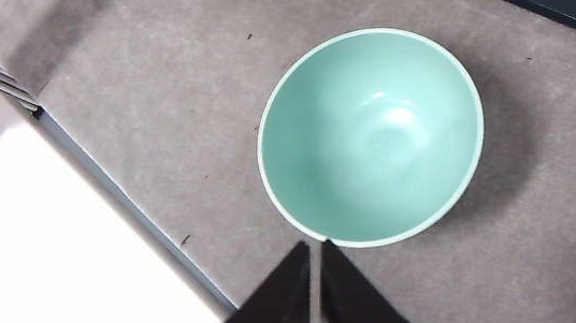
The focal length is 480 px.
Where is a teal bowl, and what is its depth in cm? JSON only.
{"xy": [371, 136], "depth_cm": 30.1}
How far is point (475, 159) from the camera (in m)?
0.224
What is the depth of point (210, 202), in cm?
33.8
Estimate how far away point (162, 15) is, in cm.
41.4
